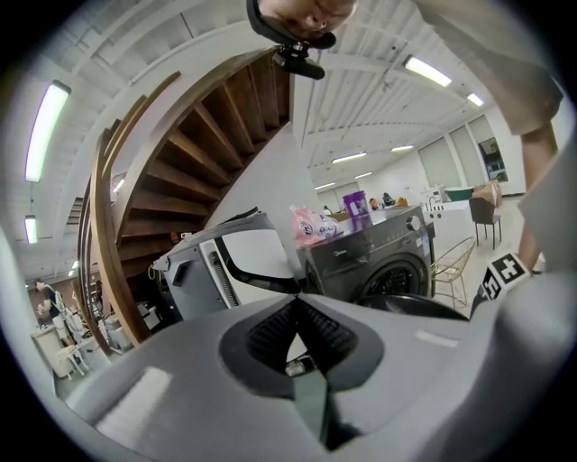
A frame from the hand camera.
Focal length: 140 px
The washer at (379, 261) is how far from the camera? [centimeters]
48.0cm.
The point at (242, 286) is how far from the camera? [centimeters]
57.7cm.
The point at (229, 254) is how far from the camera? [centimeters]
57.7cm.
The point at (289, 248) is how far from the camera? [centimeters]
193.5cm.
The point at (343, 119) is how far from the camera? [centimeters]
209.1cm.
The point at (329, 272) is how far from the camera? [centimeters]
49.1cm.
